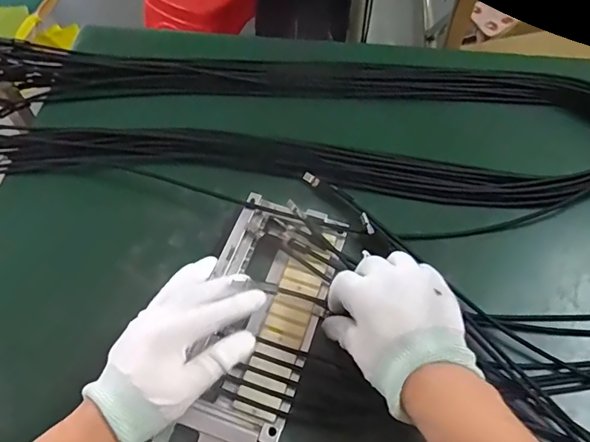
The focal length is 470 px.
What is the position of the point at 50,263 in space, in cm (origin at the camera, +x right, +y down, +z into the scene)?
(-23.0, 4.0, 43.8)

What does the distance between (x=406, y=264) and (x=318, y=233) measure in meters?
0.095

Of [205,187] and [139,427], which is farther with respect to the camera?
[205,187]

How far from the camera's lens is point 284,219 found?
44.2cm

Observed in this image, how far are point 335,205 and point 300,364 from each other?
0.530ft

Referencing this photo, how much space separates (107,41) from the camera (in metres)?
0.609

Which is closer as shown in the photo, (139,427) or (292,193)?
(139,427)

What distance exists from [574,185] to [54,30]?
0.669 metres

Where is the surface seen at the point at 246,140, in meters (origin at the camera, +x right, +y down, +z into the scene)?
(-0.051, -0.085, 0.498)

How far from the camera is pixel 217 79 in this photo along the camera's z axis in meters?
0.543

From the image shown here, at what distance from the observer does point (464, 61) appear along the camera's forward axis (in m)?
0.563

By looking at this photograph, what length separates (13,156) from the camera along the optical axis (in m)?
0.488

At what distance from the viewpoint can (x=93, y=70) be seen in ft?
1.806

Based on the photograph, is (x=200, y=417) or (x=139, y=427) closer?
(x=139, y=427)

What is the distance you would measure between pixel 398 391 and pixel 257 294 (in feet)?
0.429

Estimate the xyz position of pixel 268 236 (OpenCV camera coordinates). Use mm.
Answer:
(-25, 14, 435)

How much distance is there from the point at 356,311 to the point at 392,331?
0.111 feet

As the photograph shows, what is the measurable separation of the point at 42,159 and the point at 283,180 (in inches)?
9.94

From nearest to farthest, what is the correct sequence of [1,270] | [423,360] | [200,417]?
[423,360]
[200,417]
[1,270]

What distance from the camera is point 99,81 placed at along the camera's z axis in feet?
1.802

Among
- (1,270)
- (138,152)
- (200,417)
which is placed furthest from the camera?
(138,152)

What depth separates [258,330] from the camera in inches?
15.55

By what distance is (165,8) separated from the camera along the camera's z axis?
4.239 feet
